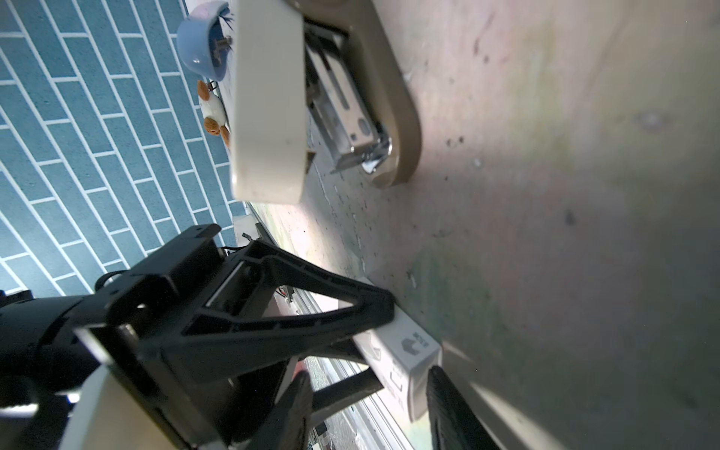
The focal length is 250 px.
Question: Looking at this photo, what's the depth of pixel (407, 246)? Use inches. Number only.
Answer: 3.7

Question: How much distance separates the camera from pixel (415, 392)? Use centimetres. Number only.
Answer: 9.5

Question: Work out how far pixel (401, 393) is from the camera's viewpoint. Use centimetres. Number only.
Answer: 9.8

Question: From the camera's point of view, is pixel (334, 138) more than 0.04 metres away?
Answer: yes

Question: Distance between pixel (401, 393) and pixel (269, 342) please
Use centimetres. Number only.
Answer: 5.3

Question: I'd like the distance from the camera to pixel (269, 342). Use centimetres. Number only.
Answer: 8.9

